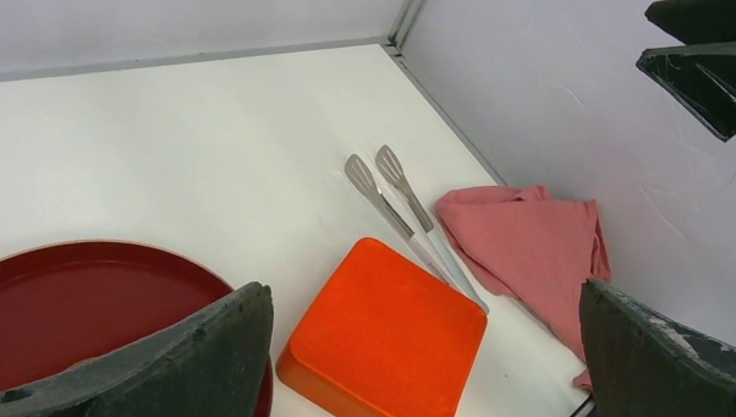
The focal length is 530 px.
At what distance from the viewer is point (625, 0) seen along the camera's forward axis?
2.389 feet

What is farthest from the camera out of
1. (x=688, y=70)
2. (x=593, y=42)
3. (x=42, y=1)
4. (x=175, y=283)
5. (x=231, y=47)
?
(x=231, y=47)

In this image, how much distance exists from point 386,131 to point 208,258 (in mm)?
369

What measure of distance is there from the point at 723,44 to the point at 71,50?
733 mm

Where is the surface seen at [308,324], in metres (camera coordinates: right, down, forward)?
(-0.058, 0.117, 0.539)

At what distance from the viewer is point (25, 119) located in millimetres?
652

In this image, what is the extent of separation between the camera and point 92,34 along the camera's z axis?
72.4 centimetres

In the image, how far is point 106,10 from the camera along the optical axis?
710mm

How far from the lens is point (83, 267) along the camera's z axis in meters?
0.56

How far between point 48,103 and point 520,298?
2.129ft

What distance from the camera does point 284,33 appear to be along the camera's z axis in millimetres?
909

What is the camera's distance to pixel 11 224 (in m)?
0.57

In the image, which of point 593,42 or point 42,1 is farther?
point 593,42

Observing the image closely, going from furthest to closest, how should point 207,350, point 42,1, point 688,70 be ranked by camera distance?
point 42,1 > point 688,70 > point 207,350

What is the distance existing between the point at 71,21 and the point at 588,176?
0.76 m

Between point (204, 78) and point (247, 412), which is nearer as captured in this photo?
point (247, 412)

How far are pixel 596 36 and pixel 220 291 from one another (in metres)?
0.64

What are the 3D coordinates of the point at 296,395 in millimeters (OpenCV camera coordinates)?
(-72, 194, 553)

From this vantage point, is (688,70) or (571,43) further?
(571,43)

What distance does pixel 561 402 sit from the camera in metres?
0.65

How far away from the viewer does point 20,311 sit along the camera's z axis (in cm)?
52.0

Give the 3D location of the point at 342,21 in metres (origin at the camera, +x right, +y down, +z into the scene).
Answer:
(-0.041, -0.333, 0.963)

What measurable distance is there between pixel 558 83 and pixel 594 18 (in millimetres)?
115
